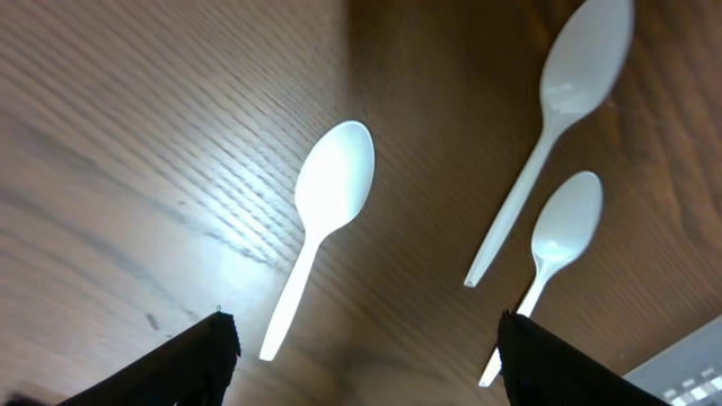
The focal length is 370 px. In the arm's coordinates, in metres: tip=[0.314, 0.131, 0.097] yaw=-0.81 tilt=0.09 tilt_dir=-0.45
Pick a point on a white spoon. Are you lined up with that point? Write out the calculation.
White spoon: at (336, 170)
Spot straight below the gripper: (345, 181)
Gap right in the image ≈ -0.004 m
Gap up in the image ≈ 0.007 m
Image right, in the arm's axes = (cos(yaw), sin(yaw)) = (cos(-0.81), sin(-0.81)) = (0.689, -0.724)
Image up, in the arm's axes = (-sin(yaw), cos(yaw)) = (0.724, 0.689)
Move = gap right × image right + gap up × image up = -0.004 × (0.689, -0.724) + 0.007 × (0.724, 0.689) = (0.002, 0.008) m
Goal = tip + move = (0.314, 0.131) + (0.002, 0.008) = (0.316, 0.139) m
Length of the move = √(0.002² + 0.008²) = 0.008 m
Lined up (within 0.02 m)? 0.008 < 0.02, so yes
